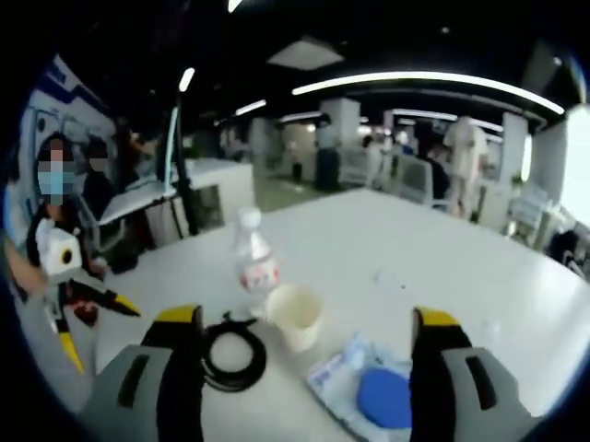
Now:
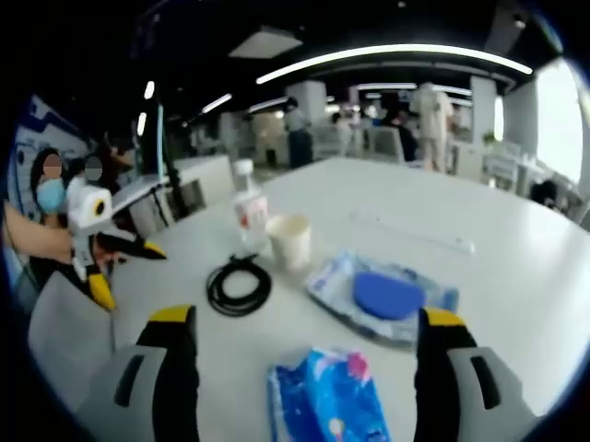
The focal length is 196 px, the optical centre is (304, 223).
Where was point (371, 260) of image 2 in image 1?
[386, 353]
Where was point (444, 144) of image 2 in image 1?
[473, 183]
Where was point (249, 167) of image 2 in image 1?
[255, 218]
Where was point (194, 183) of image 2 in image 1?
[213, 187]
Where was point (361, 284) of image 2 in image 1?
[368, 384]
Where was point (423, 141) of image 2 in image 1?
[453, 179]
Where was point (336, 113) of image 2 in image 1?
[367, 136]
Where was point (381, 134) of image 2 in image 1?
[412, 167]
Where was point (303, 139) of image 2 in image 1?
[332, 158]
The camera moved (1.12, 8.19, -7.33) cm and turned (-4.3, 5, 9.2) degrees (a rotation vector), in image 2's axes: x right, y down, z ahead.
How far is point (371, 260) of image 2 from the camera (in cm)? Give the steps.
Match in image 1: (386, 353)
Lens distortion: too large to triangulate
Depth ≈ 30.6 cm
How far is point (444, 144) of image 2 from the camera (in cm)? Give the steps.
Match in image 1: (473, 183)
Lens distortion: too large to triangulate
Depth ≈ 179.5 cm
